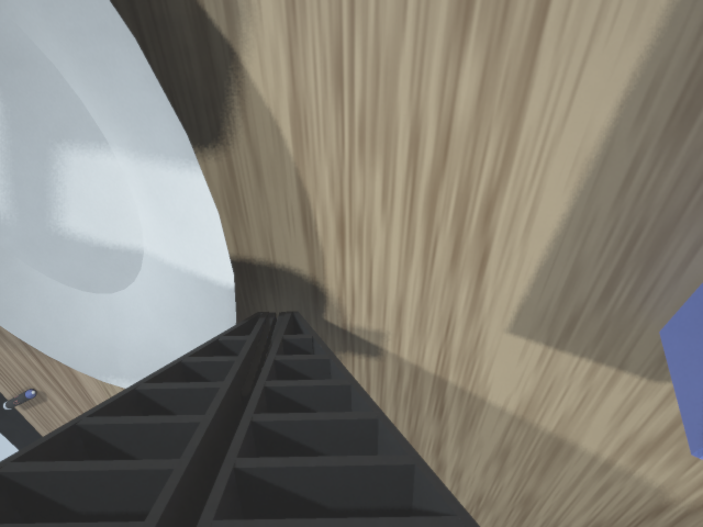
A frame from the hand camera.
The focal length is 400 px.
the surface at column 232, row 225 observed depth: 112 mm.
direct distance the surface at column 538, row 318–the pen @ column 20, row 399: 378 mm.
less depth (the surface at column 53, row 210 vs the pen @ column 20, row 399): The surface at column 53, row 210.
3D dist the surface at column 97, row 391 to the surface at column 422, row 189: 257 mm.
